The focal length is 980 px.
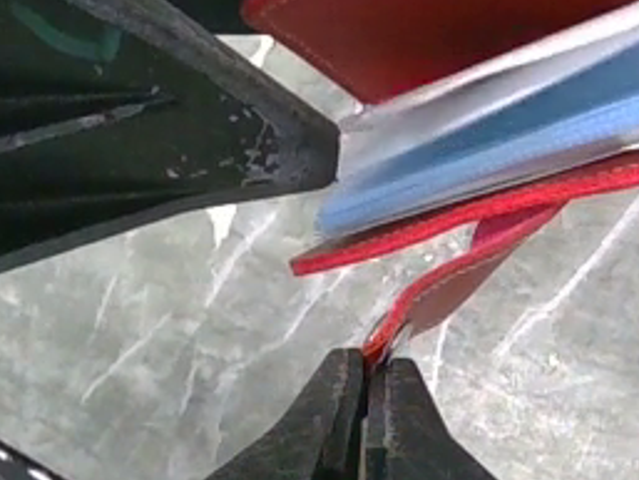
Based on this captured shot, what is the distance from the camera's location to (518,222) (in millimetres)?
183

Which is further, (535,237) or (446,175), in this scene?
(535,237)

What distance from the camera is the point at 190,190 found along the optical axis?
0.177 m

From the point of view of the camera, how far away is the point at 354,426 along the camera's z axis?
0.377 ft

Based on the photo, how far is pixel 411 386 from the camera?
126 mm

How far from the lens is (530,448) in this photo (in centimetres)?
26.0

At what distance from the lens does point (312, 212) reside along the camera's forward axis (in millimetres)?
291

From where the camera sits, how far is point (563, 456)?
0.838ft

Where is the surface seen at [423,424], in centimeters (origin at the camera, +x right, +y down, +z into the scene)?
(1.2, 2.1, 11.1)

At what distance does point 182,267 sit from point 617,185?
175 millimetres

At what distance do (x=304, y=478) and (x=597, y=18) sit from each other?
0.122 meters

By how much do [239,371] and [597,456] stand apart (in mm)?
115

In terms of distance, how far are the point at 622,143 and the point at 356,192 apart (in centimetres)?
5.6

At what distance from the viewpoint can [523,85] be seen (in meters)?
0.188

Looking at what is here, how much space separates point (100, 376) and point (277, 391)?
7.1cm

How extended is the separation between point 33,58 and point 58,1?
11 mm

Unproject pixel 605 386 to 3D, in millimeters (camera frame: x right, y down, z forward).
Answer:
(74, 38, 248)

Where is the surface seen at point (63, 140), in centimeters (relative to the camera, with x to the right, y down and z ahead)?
(-4.1, -1.6, 16.4)

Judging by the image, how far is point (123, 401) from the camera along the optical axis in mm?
335

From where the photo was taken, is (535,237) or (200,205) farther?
(535,237)

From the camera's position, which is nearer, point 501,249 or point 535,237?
point 501,249
